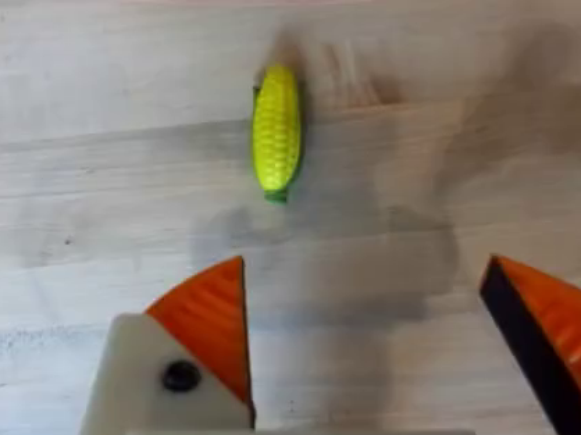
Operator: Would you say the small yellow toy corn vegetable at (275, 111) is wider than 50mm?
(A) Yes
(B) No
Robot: (B) No
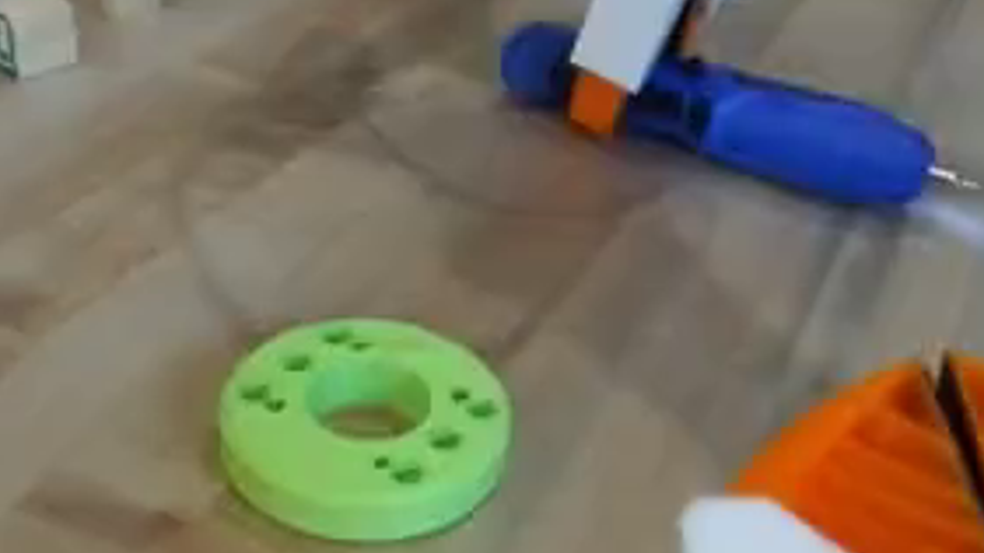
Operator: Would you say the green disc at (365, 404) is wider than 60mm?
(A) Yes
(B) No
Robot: (A) Yes
